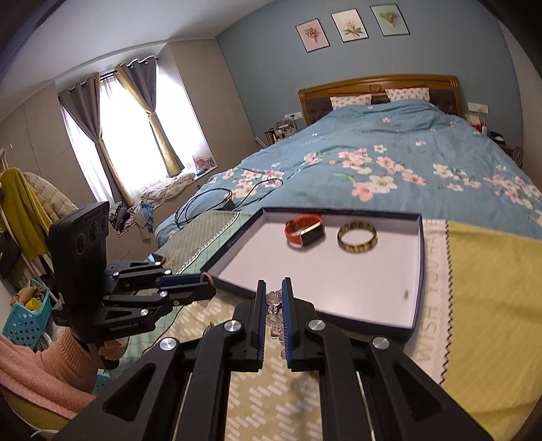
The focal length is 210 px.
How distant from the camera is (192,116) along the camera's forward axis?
214.5 cm

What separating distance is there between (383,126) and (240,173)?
999 mm

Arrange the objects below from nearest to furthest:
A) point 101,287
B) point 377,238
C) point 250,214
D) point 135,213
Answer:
point 101,287
point 377,238
point 250,214
point 135,213

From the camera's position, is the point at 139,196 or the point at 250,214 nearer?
the point at 250,214

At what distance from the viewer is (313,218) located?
35.5cm

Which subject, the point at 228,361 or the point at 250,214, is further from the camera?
the point at 250,214

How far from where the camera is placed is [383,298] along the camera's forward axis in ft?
0.682

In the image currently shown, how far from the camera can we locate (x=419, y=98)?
3.881 ft

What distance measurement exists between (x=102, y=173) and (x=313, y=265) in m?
2.466

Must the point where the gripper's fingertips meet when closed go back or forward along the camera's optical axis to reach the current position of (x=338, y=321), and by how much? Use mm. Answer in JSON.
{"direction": "forward", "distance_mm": 59}

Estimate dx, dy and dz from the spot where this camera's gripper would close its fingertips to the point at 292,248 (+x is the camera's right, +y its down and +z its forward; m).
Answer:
(0.031, -0.015, 0.207)

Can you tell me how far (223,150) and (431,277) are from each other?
108.06 inches

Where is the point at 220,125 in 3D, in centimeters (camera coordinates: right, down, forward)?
(-67.8, -144.5, 241.9)

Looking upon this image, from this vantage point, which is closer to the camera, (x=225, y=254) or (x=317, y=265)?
(x=317, y=265)

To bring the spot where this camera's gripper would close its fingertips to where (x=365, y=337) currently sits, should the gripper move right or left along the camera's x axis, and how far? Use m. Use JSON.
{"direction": "right", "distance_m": 0.095}

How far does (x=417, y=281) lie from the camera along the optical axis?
203 millimetres

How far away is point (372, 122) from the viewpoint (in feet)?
3.961

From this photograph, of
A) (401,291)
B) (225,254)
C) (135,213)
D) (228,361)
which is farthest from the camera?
(135,213)

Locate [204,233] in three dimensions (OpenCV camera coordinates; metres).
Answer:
(-0.162, -0.003, 0.484)

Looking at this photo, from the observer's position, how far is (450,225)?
232 millimetres

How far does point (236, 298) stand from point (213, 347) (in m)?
0.227

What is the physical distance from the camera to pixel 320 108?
1.972 m

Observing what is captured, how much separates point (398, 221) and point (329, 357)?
284 mm

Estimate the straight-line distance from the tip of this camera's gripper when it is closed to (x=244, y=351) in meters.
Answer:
0.060

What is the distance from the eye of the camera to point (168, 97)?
2.041 m

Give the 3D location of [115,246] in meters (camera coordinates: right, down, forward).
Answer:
(-1.554, 0.113, 1.635)

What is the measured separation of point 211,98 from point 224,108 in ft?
0.770
